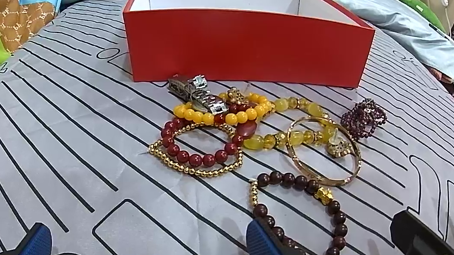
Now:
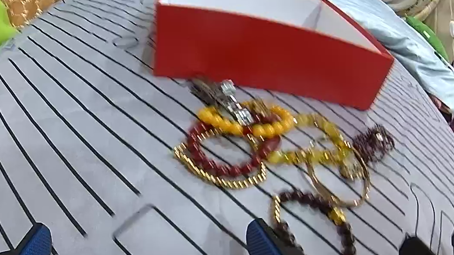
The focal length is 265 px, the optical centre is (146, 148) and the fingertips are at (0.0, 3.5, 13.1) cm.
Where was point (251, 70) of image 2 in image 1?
[231, 63]
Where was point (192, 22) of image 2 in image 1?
[165, 25]
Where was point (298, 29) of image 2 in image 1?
[275, 17]
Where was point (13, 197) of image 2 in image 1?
[5, 203]
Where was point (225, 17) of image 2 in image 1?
[199, 15]
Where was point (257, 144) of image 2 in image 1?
[233, 132]
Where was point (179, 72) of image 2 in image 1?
[157, 74]
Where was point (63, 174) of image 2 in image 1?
[49, 179]
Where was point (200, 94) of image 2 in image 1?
[178, 93]
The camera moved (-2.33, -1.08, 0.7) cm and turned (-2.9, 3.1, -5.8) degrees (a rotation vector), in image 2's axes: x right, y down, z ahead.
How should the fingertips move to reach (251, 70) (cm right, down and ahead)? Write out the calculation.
Match in image 1: (231, 63)
Lens distortion: too large to triangulate
Depth: about 19.8 cm
Right of the camera: about 8.6 cm
Down from the camera: about -6.4 cm
From the fingertips = (right, down, depth) - fingertips = (8.6, -6.4, 19.8) - (0.0, 3.5, 13.1) = (8.6, -9.9, 6.7) cm
Between the fingers? no
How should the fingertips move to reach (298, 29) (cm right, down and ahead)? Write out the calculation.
Match in image 1: (275, 17)
Lens distortion: too large to triangulate
Depth: about 16.0 cm
Right of the camera: about 11.4 cm
Down from the camera: about -8.9 cm
From the fingertips = (right, down, depth) - fingertips = (11.4, -8.9, 16.0) - (0.0, 3.5, 13.1) = (11.4, -12.4, 2.9) cm
Between the fingers? no
